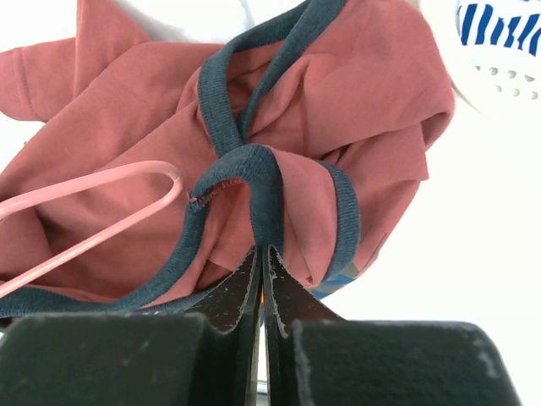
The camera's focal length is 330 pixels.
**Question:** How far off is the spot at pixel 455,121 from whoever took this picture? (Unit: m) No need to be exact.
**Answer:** 0.23 m

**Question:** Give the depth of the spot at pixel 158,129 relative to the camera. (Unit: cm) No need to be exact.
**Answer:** 17 cm

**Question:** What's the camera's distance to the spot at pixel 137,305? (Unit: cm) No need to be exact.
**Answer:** 18 cm

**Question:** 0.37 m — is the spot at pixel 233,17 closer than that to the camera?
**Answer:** Yep

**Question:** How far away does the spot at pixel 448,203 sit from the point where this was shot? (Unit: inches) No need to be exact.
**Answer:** 9 in

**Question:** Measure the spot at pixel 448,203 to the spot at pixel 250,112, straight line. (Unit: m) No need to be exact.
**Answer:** 0.16 m

